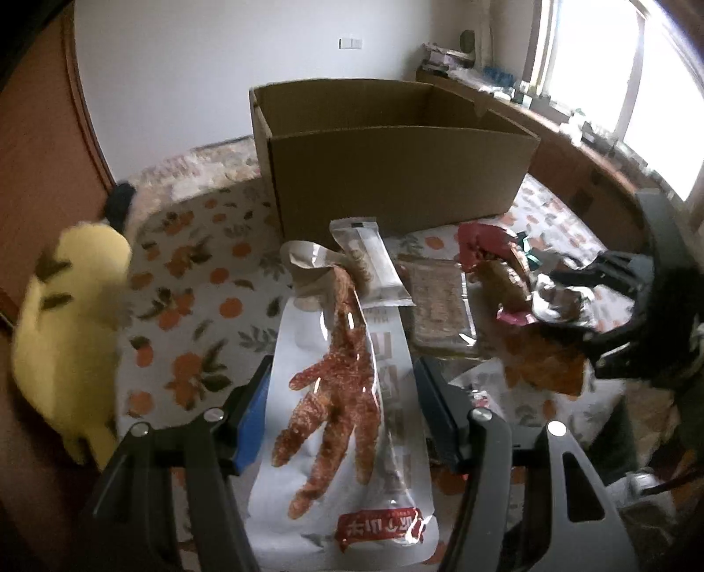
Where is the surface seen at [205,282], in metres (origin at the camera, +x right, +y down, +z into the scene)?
(-0.138, -0.009, 0.233)

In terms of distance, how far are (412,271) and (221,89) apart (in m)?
1.92

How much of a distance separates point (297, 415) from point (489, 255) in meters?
0.22

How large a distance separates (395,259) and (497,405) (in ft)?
0.53

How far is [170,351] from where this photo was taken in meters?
0.19

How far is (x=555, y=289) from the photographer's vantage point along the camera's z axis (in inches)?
8.01

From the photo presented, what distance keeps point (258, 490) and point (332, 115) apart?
44.0 centimetres

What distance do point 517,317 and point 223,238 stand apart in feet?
0.98

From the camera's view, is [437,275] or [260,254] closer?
[437,275]

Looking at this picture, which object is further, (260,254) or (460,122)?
(460,122)

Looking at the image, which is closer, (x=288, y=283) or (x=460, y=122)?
(x=288, y=283)

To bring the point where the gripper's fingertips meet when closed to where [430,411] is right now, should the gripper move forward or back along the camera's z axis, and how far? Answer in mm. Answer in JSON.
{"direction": "back", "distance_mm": 38}

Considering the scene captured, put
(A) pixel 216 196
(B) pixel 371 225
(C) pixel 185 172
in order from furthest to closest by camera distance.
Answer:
(C) pixel 185 172
(A) pixel 216 196
(B) pixel 371 225

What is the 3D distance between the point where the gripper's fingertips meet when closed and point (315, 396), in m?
0.03

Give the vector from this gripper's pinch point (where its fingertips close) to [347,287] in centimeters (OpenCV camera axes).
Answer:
(-0.1, -3.7, 1.2)

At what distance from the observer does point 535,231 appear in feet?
1.02

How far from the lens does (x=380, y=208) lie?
9.32 inches

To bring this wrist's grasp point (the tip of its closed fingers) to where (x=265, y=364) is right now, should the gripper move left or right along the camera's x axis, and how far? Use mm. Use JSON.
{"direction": "left", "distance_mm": 36}

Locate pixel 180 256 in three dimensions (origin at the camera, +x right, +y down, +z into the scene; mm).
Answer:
(-184, -38, 252)

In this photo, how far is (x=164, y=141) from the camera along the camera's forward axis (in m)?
1.35

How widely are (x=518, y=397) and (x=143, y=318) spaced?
343mm

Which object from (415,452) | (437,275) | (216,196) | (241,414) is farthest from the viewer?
(216,196)

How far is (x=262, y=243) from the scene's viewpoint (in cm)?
26.7

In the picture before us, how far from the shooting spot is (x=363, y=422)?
0.10 m

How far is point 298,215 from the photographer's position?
21.0cm

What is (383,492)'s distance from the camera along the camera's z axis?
0.272 feet

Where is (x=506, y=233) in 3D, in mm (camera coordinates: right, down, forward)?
(160, -59, 238)
